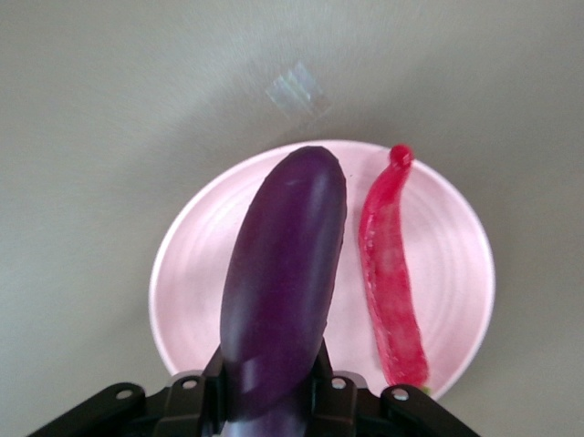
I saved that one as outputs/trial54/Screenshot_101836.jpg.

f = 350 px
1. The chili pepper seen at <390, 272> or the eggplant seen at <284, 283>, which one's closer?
eggplant
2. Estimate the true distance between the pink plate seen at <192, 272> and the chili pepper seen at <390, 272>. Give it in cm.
11.3
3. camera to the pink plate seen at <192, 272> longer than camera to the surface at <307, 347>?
Yes.
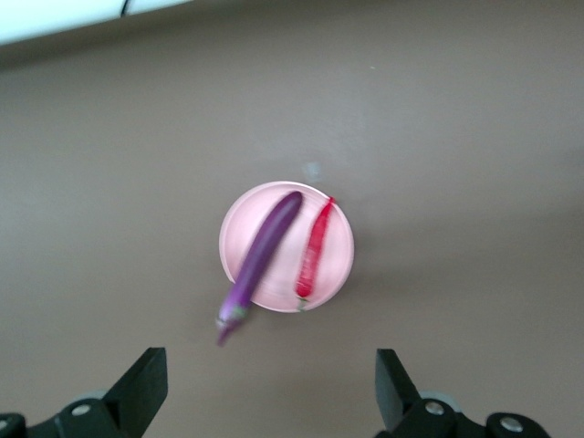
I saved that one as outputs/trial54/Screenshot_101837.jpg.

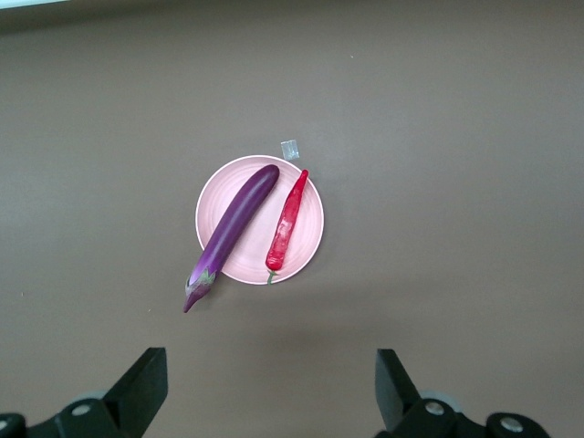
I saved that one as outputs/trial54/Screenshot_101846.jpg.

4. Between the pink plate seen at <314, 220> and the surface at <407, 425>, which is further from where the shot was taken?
pink plate seen at <314, 220>
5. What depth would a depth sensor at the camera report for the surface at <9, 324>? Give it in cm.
59.9
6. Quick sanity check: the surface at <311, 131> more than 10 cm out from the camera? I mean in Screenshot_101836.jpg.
Yes.
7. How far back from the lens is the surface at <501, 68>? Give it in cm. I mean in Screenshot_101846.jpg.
53.0
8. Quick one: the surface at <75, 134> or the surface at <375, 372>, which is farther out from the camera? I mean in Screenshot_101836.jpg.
surface at <375, 372>
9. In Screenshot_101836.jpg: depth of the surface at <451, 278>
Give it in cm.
21.3
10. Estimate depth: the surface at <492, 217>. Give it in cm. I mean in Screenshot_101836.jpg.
21.9
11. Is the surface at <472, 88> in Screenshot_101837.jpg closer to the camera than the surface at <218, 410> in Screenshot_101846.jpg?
Yes.
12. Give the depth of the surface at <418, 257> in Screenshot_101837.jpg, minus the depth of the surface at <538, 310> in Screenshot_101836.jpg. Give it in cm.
29.0
